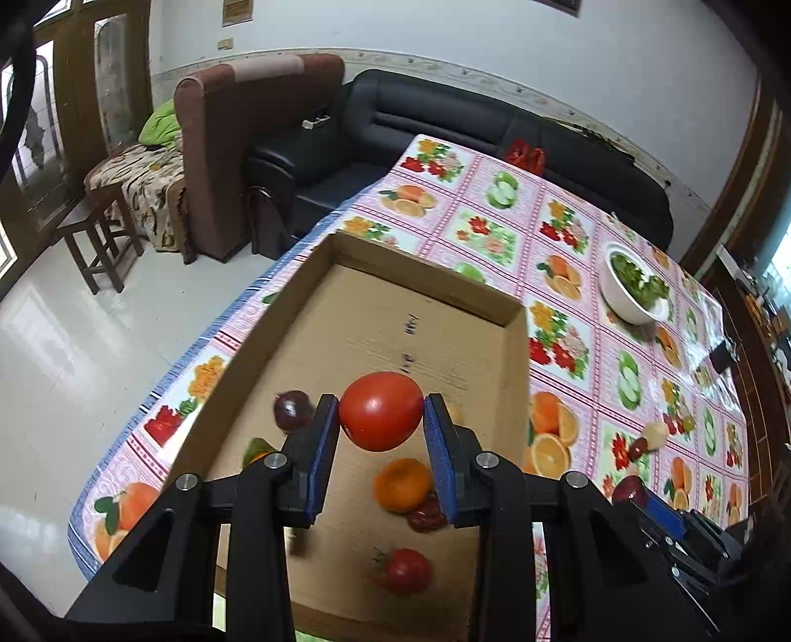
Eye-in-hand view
### In standard image coordinates, is the x value of the brown armchair seen at (232,103) less than half the image width?
yes

### If I exchange the positions of the red tomato seen at (380,409) and the brown armchair seen at (232,103), which way does the red tomato seen at (380,409) travel in this photo, right or left?
left

### If the red tomato seen at (380,409) and the brown armchair seen at (232,103) were towed in a line straight toward the camera, would the red tomato seen at (380,409) be in front?
yes

